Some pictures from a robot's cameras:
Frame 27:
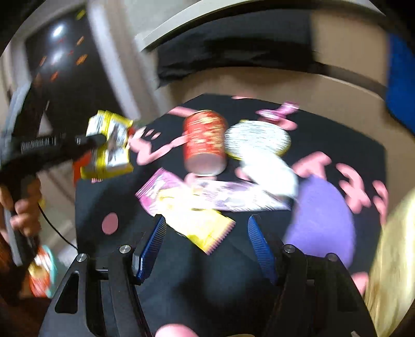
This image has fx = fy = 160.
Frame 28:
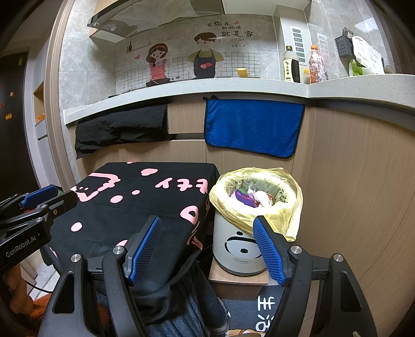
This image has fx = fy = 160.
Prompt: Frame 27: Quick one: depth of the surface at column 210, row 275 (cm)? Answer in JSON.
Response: {"estimate_cm": 13.1}

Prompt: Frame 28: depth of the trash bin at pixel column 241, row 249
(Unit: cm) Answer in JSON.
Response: {"estimate_cm": 39.1}

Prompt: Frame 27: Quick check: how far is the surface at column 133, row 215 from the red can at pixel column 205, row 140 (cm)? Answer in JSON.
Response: {"estimate_cm": 14.7}

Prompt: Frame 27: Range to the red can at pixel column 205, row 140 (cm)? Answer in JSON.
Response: {"estimate_cm": 20.1}

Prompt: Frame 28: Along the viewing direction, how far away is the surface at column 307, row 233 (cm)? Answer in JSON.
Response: {"estimate_cm": 47.3}

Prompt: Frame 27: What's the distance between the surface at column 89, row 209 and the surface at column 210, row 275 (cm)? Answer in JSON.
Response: {"estimate_cm": 26.1}

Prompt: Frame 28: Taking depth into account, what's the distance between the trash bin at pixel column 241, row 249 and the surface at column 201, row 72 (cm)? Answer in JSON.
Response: {"estimate_cm": 110.4}

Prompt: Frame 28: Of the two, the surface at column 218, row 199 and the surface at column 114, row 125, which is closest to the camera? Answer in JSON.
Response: {"estimate": "surface at column 218, row 199"}

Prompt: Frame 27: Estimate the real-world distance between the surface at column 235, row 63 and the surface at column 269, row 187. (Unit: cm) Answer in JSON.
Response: {"estimate_cm": 35.3}

